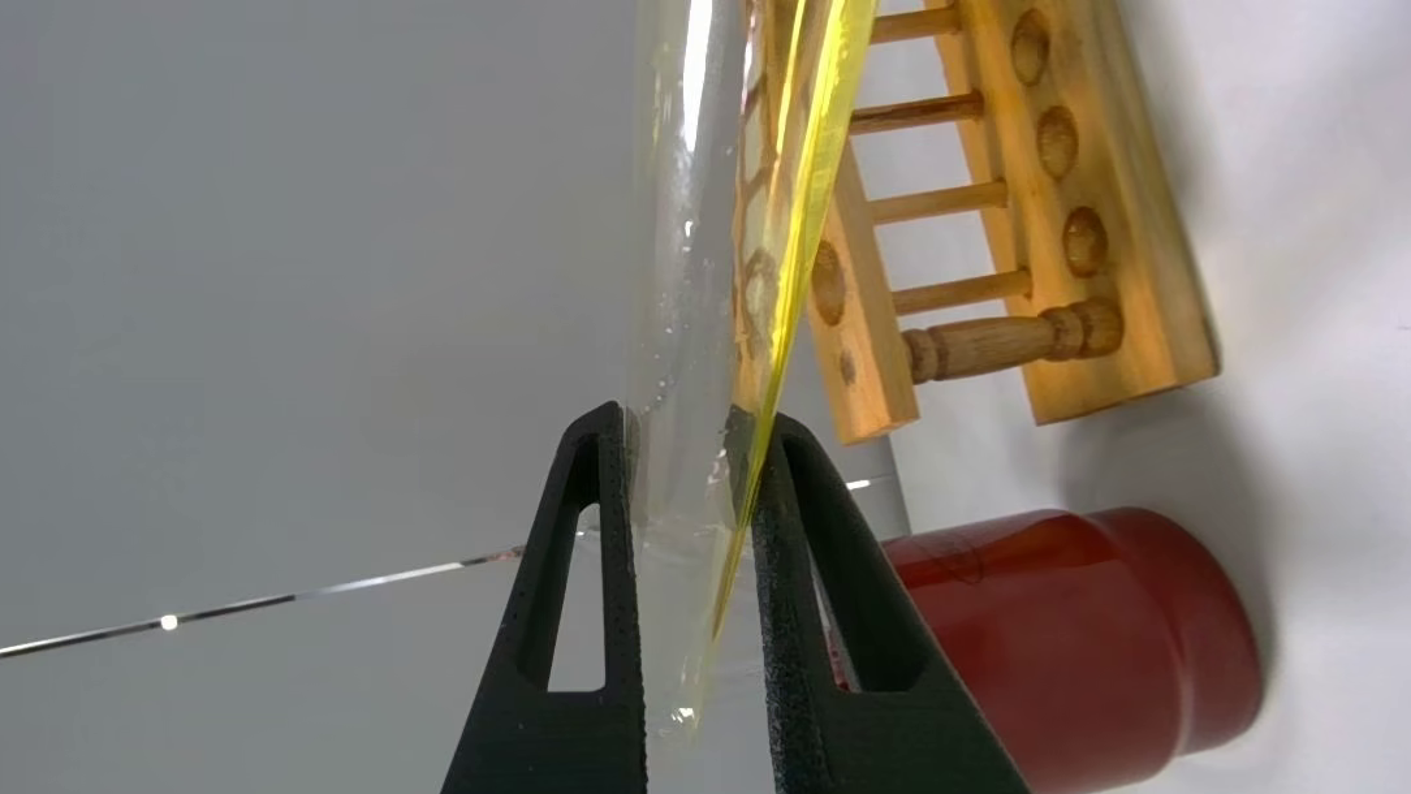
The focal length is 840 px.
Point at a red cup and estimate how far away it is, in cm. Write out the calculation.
Location: (1081, 609)
Edges: (1034, 514), (1152, 774)
Size in the image = √((1152 - 1034)² + (774 - 514)²) = 286 px
Actual size ≈ 7.3 cm
Distance from the camera = focal length × actual size / size in the image = 840 × 7.3 / 286 = 21.4 cm
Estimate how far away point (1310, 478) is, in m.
0.190
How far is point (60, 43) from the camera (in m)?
0.427
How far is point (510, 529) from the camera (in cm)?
42.1
